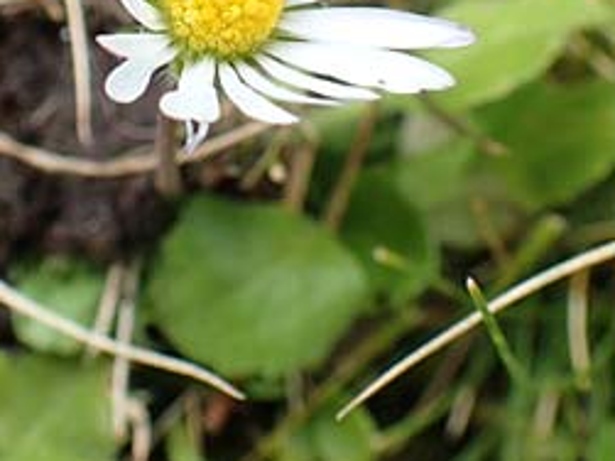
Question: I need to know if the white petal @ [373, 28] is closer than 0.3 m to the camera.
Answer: Yes

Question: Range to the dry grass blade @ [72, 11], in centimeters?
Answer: 18.5 cm

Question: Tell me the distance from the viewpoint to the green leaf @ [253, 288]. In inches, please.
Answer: 7.1 in

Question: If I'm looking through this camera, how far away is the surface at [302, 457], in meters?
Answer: 0.186 m

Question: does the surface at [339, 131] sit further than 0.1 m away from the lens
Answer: Yes

